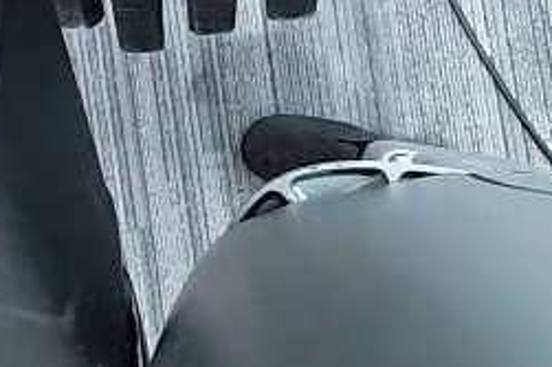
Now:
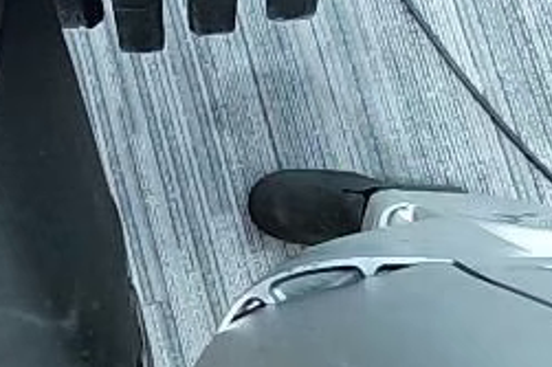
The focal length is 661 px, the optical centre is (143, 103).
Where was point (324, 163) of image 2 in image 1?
[322, 112]
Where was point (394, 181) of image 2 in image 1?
[390, 135]
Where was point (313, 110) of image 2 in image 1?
[316, 62]
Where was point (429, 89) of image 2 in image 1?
[438, 48]
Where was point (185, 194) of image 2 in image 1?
[179, 128]
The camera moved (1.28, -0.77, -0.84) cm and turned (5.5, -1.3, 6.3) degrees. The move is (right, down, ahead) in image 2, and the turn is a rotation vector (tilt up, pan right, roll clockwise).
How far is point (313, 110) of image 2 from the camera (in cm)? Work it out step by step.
Match in image 1: (316, 62)
Lens distortion: small
With the camera's turn undone = (316, 62) rotated by (-5.5, 1.3, -6.3) degrees = (330, 106)
Shift in x = 330 − 313 = 17 px
Pixels from centre = 330 − 143 = 187 px
Depth = (focal length × move right − pixels from centre × move ahead) / shift = (661 × 1.28 − 187 × (-0.84)) / 17 = (846.08 − (-157.08)) / 17 = 1003.16 / 17 = 59.0 cm
